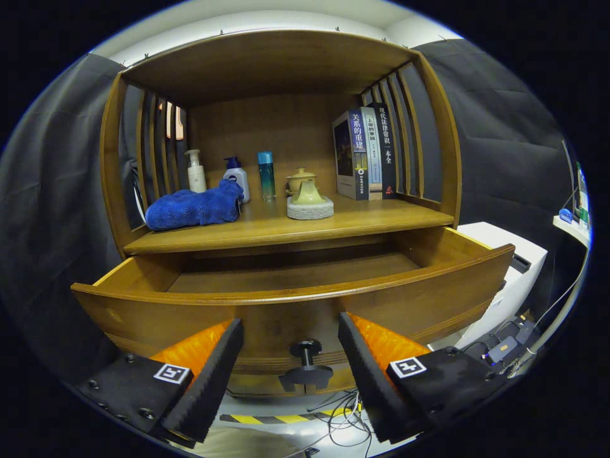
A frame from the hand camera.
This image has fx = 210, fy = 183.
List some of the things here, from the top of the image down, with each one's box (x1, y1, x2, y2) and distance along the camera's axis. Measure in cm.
- wooden cabinet: [72, 31, 513, 396], 42.7 cm
- book: [367, 102, 397, 199], 43.8 cm
- book: [360, 106, 383, 200], 36.7 cm
- book: [332, 109, 369, 200], 41.3 cm
- white pump bottle: [184, 149, 207, 193], 48.5 cm
- teal bottle: [258, 151, 276, 202], 48.5 cm
- blue towel: [145, 179, 243, 231], 30.6 cm

